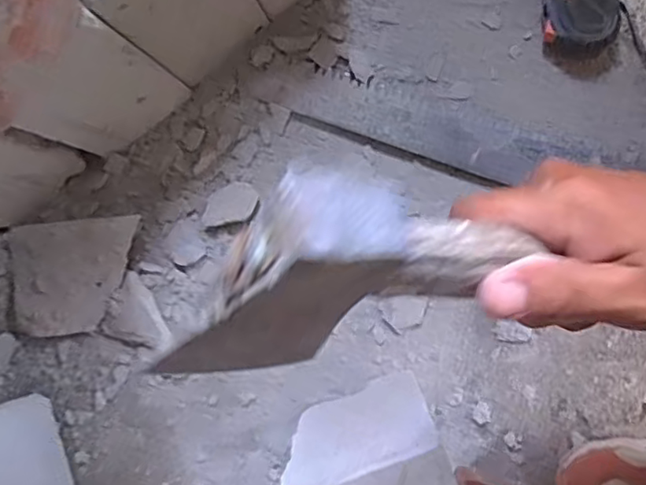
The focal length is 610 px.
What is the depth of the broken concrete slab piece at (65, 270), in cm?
54.0
